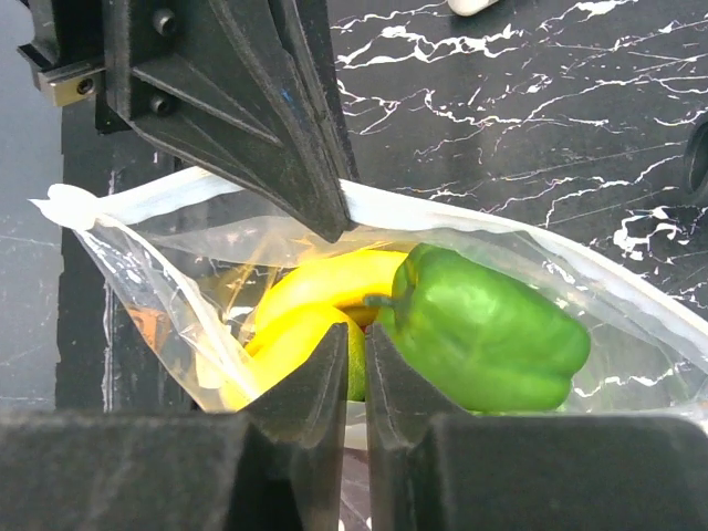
Tell me the distance from the viewpoint to the spot at 566,169.
A. 981 mm
B. 348 mm
C. 584 mm
Answer: B. 348 mm
Tell me the distance from the viewpoint to the spot at 10,323.
A. 1942 mm
B. 440 mm
C. 925 mm
D. 4077 mm
Answer: B. 440 mm
Tell me the distance from the viewpoint to the spot at 325,258.
A. 256 mm
B. 449 mm
C. 1374 mm
D. 785 mm
Answer: A. 256 mm
Tell me the distance from the viewpoint to the spot at 653,225.
A. 323 mm
B. 477 mm
Answer: A. 323 mm
Tell me the distance from the viewpoint to the spot at 58,297.
A. 434 mm
B. 705 mm
Answer: A. 434 mm
Tell me the distance from the viewpoint to the spot at 280,94.
A. 77 mm
B. 133 mm
Answer: B. 133 mm
The spot at 329,407 is how far from the camera?
A. 180 mm
B. 84 mm
Answer: B. 84 mm
